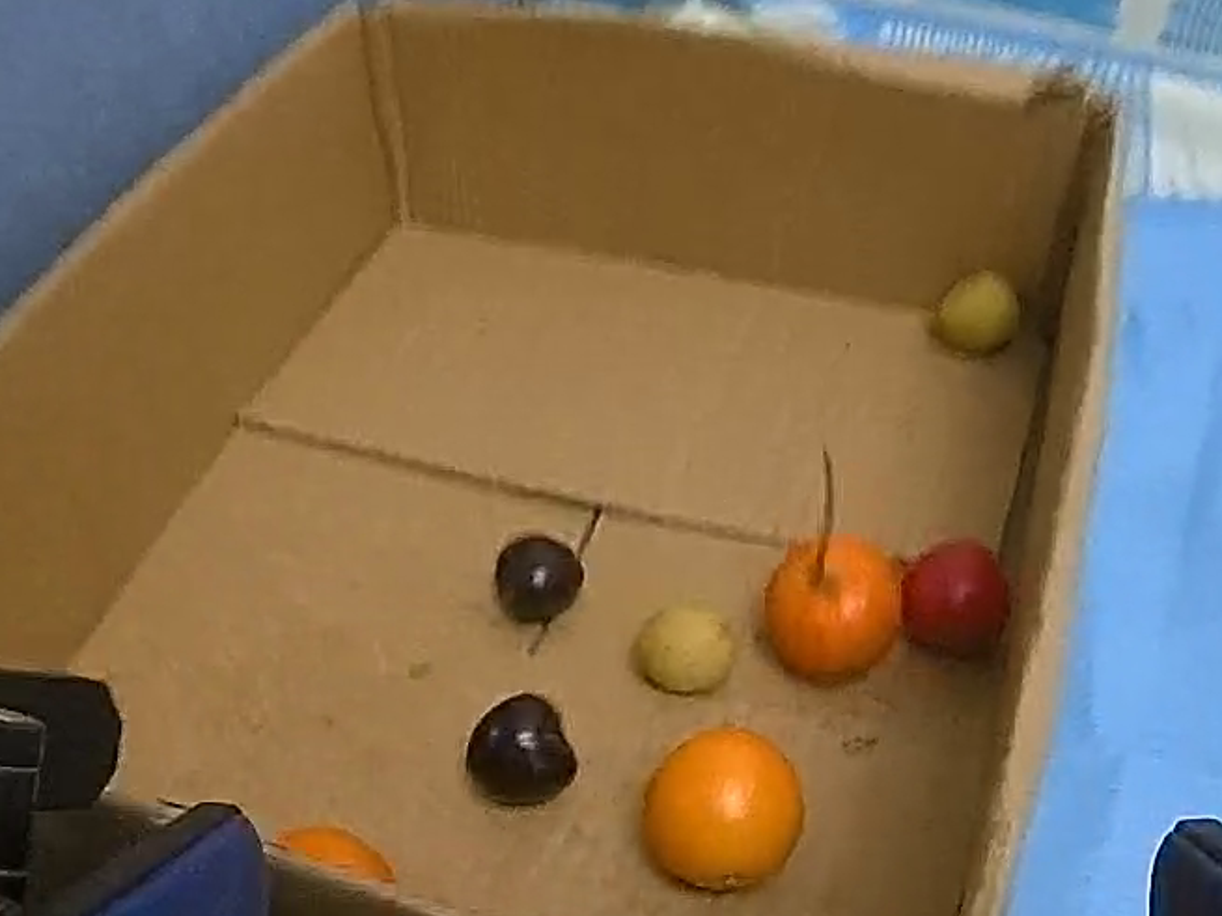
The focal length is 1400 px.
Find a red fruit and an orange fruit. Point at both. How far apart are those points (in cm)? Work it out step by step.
Red fruit: pixel (958, 601), depth: about 38.3 cm
Orange fruit: pixel (719, 803), depth: about 31.9 cm
Offset across the image: about 7.8 cm
Depth offset = 38.3 - 31.9 = 6.4 cm
Distance = sqrt(offset across the image^2 + depth offset^2) = sqrt(7.8^2 + 6.4^2) = 10.1 cm
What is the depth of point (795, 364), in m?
0.49
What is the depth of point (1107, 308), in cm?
34.6
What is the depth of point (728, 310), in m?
0.51
